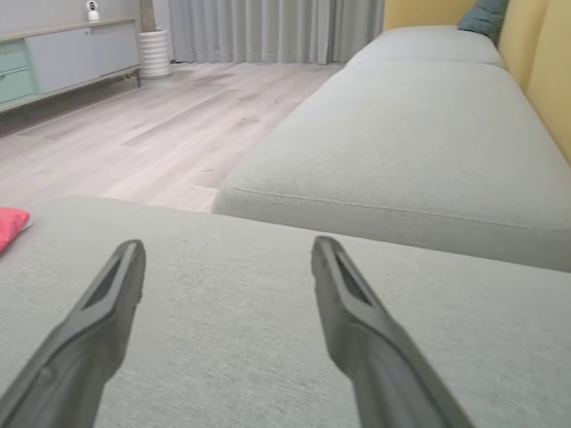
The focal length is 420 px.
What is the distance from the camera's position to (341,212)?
2.089 feet

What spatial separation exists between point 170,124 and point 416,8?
1.614 m

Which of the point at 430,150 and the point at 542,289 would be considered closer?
the point at 542,289

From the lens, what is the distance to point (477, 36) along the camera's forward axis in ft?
6.822

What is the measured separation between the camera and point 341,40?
3.646 metres

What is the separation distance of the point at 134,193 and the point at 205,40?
9.934 ft

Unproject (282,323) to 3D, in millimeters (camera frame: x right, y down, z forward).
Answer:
(-3, 88, 335)

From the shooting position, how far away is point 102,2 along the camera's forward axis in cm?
306.3

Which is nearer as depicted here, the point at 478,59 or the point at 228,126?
the point at 478,59

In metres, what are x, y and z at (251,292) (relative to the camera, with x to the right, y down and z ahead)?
(-0.032, 0.071, 0.372)

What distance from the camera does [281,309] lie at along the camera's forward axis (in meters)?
0.351

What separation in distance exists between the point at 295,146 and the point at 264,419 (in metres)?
0.567

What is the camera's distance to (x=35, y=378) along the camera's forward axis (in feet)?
0.205

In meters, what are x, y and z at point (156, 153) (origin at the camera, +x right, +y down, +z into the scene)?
(-0.576, -0.273, 1.797)

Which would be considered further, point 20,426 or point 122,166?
point 122,166

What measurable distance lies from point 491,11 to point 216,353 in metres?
2.325

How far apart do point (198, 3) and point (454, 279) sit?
4128 mm

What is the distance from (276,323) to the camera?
335 mm

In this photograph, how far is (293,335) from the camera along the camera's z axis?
0.323 m

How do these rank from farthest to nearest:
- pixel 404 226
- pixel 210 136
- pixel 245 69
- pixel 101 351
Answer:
pixel 245 69 > pixel 210 136 > pixel 404 226 > pixel 101 351

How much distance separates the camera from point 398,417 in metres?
0.067

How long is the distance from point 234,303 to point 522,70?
1521 mm

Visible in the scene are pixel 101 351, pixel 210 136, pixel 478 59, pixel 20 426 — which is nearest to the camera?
pixel 20 426
